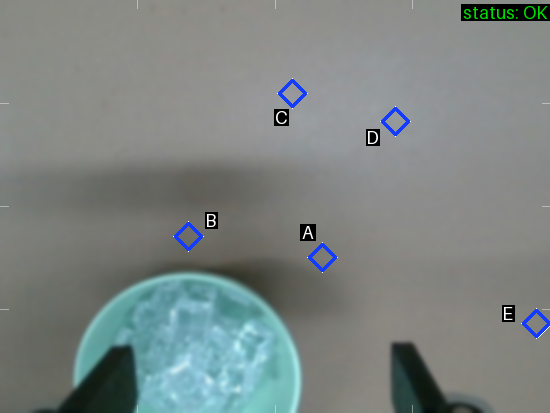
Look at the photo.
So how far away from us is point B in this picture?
~313mm.
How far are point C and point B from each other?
~122mm.
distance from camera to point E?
~323mm.
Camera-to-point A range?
~315mm.
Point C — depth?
~301mm.
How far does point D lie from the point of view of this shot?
~303mm.
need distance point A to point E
~168mm.
